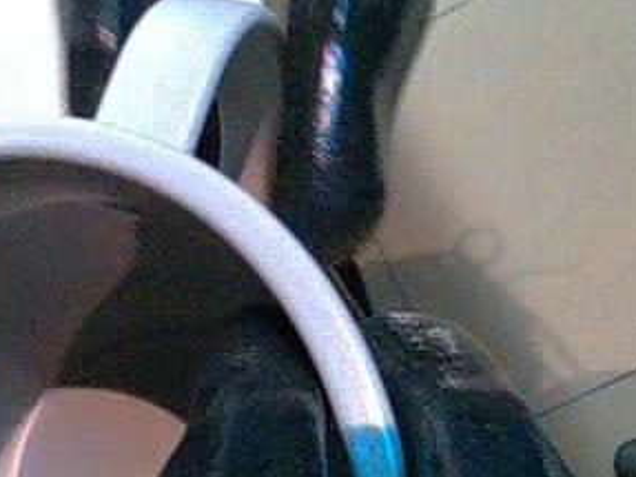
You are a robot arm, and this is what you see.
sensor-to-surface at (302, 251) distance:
80 mm
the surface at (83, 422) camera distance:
138 mm
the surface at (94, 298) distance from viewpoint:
125 mm
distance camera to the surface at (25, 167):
89 mm
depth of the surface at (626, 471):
735 mm
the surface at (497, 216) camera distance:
854 mm
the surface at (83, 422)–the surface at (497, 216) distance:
745 mm
